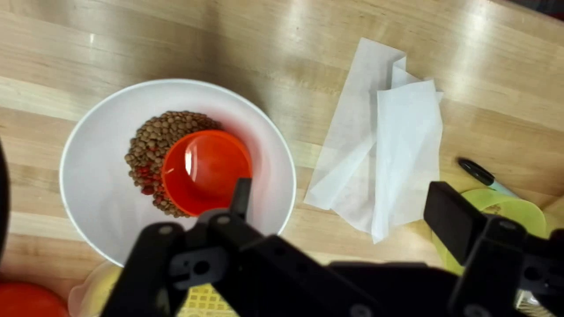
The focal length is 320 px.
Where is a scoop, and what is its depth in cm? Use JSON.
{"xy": [207, 169], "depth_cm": 30.7}
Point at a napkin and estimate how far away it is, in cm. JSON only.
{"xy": [407, 154], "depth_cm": 33.9}
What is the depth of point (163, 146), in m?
0.29
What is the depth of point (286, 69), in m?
0.30
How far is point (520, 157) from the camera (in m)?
0.38
